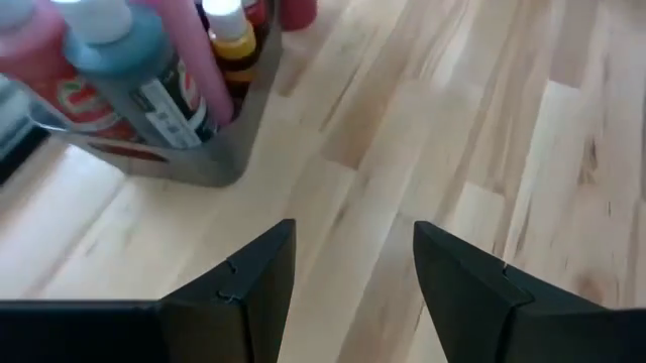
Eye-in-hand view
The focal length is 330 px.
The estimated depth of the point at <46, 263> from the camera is 26 cm.
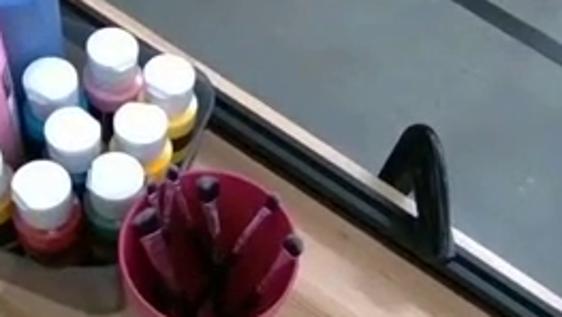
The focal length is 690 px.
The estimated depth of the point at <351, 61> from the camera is 171 cm.
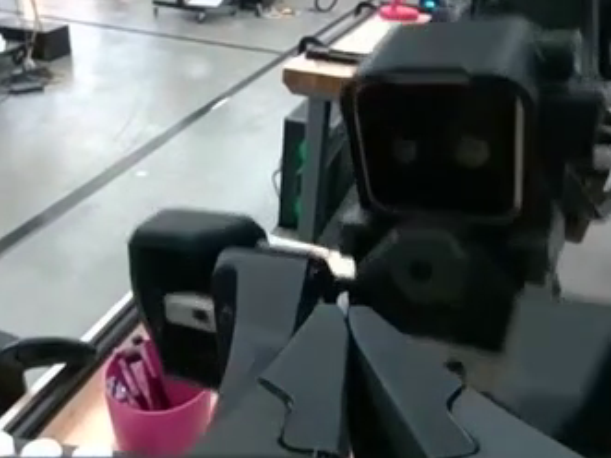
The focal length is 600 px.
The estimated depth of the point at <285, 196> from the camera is 236 cm.
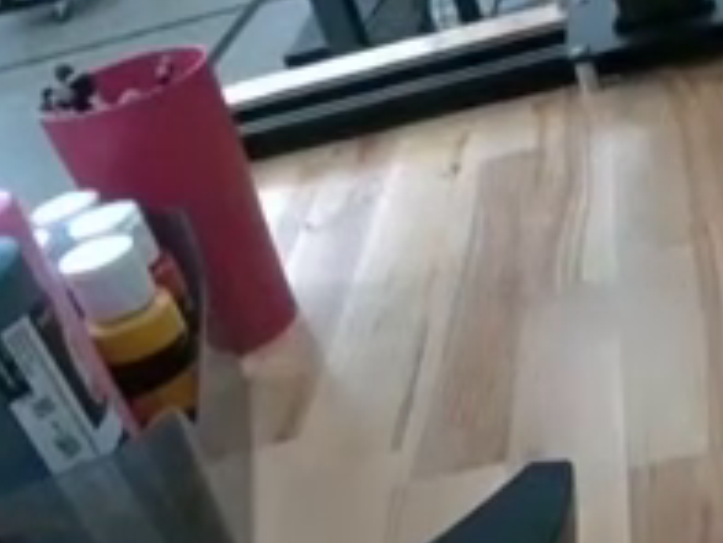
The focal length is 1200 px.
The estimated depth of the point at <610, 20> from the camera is 76 cm.
